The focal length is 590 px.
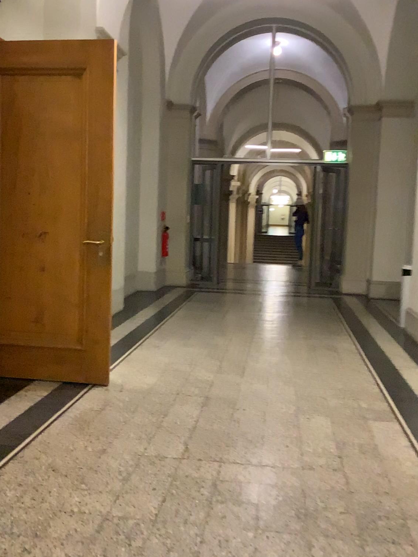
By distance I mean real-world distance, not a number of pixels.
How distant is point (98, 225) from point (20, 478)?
188 centimetres

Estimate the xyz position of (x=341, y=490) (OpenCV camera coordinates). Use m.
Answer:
(0.59, 0.94, 2.66)

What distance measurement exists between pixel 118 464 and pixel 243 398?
1257 millimetres

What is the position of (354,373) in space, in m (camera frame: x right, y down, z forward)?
(1.12, 0.72, 4.54)

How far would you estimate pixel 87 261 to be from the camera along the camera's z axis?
4120 millimetres

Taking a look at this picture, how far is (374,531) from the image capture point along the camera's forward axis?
7.63 ft

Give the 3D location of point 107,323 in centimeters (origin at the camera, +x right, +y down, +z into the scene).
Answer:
(-72, 31, 418)

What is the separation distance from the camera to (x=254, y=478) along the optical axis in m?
2.73

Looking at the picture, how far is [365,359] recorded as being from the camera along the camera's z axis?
16.3 feet

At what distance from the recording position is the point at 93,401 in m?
3.75

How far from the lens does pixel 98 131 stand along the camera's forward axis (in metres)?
3.98

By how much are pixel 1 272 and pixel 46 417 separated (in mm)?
1286

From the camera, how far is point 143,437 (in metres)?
3.18

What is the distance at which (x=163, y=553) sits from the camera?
2.13 metres

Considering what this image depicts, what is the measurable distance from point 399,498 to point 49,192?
115 inches

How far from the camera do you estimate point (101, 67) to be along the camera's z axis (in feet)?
12.9

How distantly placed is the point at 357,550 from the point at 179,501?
29.0 inches
